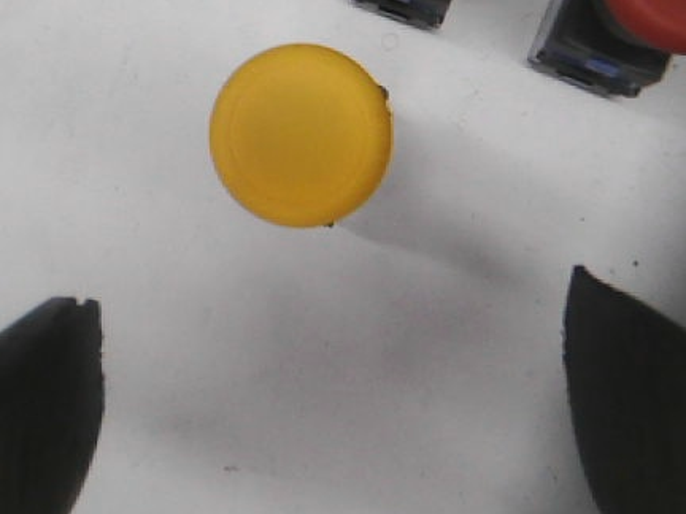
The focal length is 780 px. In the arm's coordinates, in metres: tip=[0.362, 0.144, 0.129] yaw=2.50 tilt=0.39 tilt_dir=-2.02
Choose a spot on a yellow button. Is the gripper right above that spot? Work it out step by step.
Yellow button: pixel (300, 119)
Spot straight below the gripper: (349, 289)
Offset right in the image ≈ -0.010 m
Offset up in the image ≈ 0.044 m
Image right, in the arm's axes = (cos(yaw), sin(yaw)) = (cos(2.50), sin(2.50)) = (-0.801, 0.598)
Image up, in the arm's axes = (-sin(yaw), cos(yaw)) = (-0.598, -0.801)
Move = offset right * image right + offset up * image up = -0.010 * (-0.801, 0.598) + 0.044 * (-0.598, -0.801) = (-0.018, -0.041) m
Goal = tip + move = (0.362, 0.144) + (-0.018, -0.041) = (0.344, 0.103) m
Length of the move = sqrt((-0.018)^2 + (-0.041)^2) = 0.045 m
Lined up (within 0.02 m)? 0.045 >= 0.02, so no
